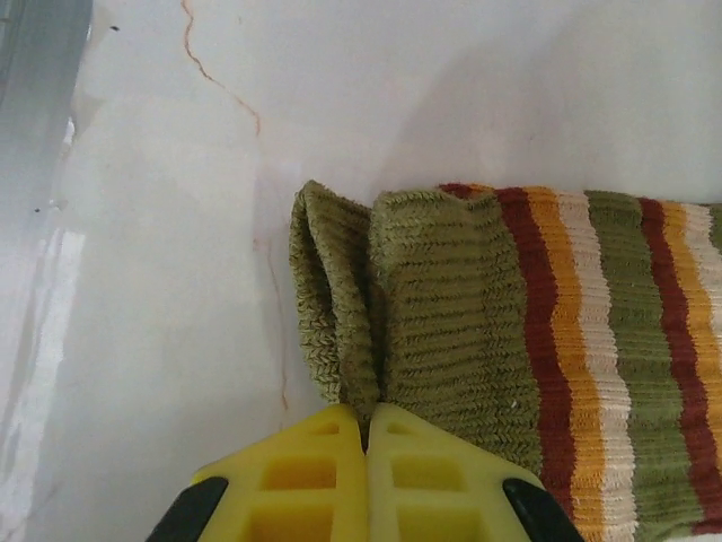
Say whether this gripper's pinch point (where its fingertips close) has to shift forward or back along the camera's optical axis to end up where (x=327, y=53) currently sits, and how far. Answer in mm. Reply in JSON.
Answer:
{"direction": "forward", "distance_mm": 22}

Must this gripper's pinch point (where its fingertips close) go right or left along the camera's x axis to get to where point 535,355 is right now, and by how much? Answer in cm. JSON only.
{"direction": "right", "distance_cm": 4.0}

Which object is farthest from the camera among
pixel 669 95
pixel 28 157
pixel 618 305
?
pixel 669 95

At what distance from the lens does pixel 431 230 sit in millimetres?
101

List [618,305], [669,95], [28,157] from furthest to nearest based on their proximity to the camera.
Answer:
1. [669,95]
2. [618,305]
3. [28,157]

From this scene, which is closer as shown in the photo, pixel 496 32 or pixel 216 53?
pixel 216 53

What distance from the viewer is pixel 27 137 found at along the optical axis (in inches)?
3.69

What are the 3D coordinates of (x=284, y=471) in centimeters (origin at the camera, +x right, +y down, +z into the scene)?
(-1.2, 3.2, 7.1)

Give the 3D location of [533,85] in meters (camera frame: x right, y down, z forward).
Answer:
(0.052, -0.055, 0.131)

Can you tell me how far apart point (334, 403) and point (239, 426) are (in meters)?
0.023

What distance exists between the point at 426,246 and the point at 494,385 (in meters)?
0.035

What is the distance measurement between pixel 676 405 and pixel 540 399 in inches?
1.63

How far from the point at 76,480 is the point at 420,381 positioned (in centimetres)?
7.1

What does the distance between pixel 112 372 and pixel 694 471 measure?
0.141 meters

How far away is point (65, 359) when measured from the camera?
89 millimetres

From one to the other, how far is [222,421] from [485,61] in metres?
0.119

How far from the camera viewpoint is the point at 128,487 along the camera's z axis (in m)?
0.088

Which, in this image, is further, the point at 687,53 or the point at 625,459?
the point at 687,53

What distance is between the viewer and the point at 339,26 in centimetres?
11.8

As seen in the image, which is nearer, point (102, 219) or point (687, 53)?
point (102, 219)

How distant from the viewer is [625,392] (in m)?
0.109

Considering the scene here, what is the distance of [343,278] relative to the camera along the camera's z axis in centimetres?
9.2

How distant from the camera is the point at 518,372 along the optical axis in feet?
0.337

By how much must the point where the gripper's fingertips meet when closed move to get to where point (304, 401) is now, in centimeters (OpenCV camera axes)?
(-1.4, -0.4, 0.6)

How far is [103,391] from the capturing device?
90 mm

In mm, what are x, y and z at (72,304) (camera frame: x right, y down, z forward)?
(-59, 7, 91)

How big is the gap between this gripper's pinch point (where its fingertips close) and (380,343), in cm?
1.8
